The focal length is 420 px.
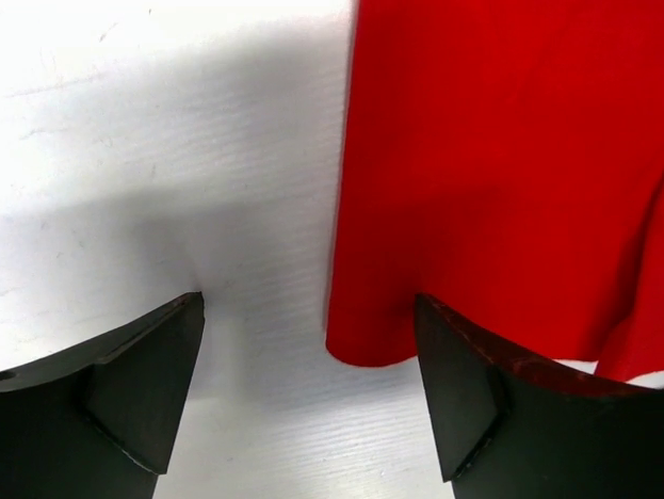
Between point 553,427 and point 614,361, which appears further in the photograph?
point 614,361

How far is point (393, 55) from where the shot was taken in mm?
117

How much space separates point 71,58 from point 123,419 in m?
0.093

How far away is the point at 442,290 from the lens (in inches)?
6.28

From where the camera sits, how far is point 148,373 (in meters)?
0.103

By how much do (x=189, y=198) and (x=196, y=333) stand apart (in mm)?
45

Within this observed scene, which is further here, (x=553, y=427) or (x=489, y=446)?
(x=489, y=446)

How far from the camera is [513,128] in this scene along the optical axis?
13.3cm

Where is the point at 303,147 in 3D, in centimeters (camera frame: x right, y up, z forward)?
(-0.9, 3.1, 12.9)

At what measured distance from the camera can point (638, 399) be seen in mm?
43

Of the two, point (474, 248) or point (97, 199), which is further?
point (474, 248)

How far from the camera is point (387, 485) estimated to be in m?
0.219

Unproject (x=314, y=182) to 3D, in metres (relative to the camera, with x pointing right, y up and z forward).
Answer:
(-0.006, 0.021, 0.135)

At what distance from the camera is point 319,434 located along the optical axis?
192mm

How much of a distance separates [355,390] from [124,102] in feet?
0.460

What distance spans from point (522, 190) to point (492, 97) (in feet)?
0.114

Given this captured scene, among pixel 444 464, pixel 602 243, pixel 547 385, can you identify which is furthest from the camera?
pixel 602 243

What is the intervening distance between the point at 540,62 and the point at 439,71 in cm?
3.1

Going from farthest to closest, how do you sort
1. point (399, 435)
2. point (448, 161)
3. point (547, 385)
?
1. point (399, 435)
2. point (448, 161)
3. point (547, 385)

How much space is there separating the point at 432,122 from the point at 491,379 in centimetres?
8.0

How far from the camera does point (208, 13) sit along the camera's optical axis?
0.108 meters

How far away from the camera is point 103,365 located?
82 mm

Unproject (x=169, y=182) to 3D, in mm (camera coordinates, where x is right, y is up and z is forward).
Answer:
(-50, 21, 128)
